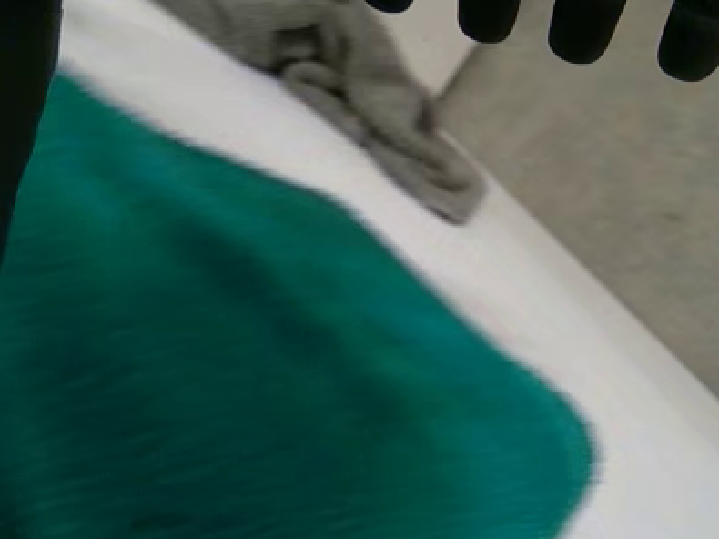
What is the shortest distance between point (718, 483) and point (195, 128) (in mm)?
388

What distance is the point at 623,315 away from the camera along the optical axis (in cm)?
71.2

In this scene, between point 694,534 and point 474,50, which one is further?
point 474,50

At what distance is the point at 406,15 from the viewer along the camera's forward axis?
86.4cm

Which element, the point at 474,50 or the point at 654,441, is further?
the point at 474,50

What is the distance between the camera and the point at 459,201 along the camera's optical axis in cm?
57.9

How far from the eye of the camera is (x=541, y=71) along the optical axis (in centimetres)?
88.3

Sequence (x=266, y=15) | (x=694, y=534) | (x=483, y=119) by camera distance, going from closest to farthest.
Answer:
1. (x=694, y=534)
2. (x=266, y=15)
3. (x=483, y=119)

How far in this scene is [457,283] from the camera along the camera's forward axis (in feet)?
1.48

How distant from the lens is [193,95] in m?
0.44

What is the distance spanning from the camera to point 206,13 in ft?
1.80

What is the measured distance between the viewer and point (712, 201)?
2.347ft

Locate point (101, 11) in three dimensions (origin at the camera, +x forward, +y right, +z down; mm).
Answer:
(463, -165, -165)

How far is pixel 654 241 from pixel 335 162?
0.41 metres

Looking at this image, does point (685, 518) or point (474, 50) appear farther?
point (474, 50)

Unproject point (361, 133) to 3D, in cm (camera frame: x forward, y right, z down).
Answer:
(56.8, 0.1, -10.6)

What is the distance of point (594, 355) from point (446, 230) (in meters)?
0.14

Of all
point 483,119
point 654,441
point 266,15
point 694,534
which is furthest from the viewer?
point 483,119

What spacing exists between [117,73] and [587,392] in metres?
0.33

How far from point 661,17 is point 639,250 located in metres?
0.26

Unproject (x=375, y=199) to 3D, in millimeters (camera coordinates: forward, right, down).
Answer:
(491, 11, -47)

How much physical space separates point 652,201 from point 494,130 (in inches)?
9.24

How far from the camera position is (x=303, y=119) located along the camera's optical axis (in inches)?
21.42
